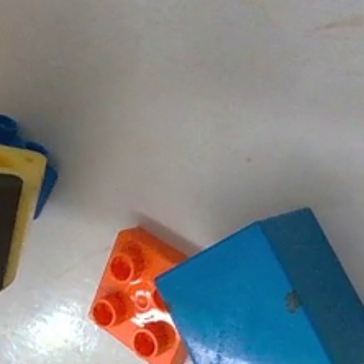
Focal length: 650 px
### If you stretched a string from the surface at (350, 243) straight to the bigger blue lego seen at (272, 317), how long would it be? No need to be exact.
Approx. 3 cm.

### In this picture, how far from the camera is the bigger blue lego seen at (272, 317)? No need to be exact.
Approx. 14 cm.

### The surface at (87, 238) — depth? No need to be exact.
Approx. 21 cm.

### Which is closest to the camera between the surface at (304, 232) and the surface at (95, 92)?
The surface at (304, 232).

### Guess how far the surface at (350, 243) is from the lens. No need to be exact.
Approx. 16 cm.

